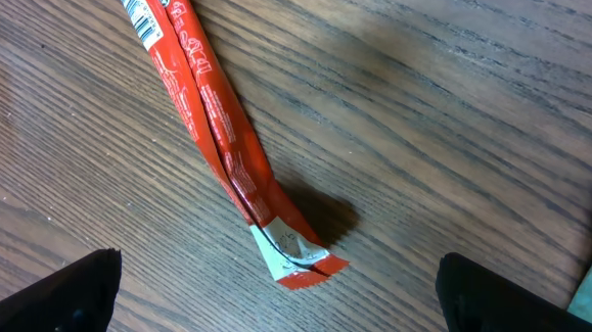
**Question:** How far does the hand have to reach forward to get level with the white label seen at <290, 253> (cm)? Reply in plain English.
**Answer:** The forward offset of the white label seen at <290, 253> from the gripper's fingertips along the tool axis is 2.1cm.

